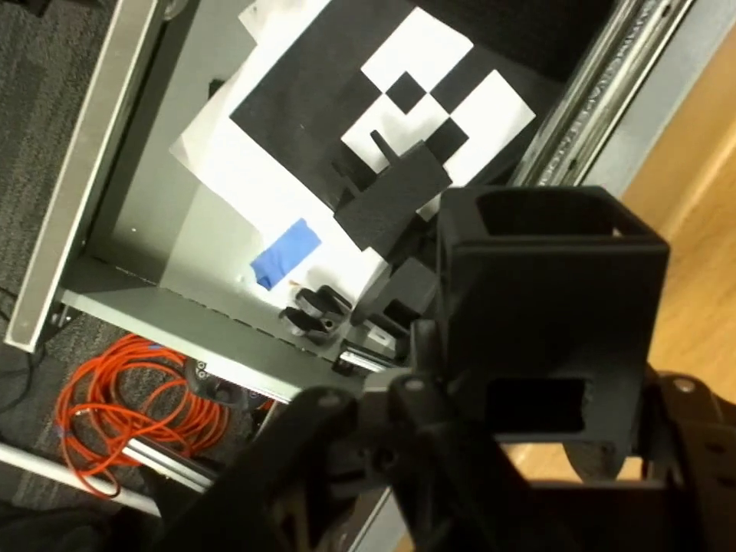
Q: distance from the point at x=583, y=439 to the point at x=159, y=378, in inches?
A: 48.3 inches
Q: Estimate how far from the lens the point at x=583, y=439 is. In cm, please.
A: 13.1 centimeters
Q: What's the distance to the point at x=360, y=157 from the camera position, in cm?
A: 39.1 centimeters
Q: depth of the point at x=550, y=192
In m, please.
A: 0.146 meters
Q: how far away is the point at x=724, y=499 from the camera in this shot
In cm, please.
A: 7.9 centimeters
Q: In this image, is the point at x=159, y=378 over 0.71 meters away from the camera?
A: Yep
